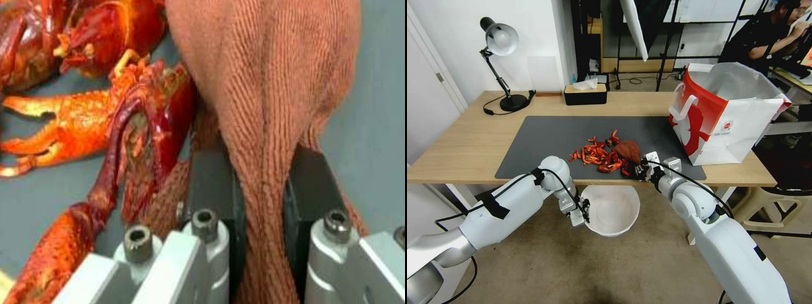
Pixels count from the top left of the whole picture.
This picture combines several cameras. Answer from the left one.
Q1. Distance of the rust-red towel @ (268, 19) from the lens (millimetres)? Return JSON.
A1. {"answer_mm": 124}

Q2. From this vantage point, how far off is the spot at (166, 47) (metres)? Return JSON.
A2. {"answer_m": 0.179}

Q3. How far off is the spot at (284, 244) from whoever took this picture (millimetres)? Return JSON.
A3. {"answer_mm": 103}

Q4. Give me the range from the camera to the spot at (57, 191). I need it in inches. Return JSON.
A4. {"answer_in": 5.6}

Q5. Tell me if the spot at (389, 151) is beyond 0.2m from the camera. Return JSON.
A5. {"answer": false}

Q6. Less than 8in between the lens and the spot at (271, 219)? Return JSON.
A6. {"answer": true}

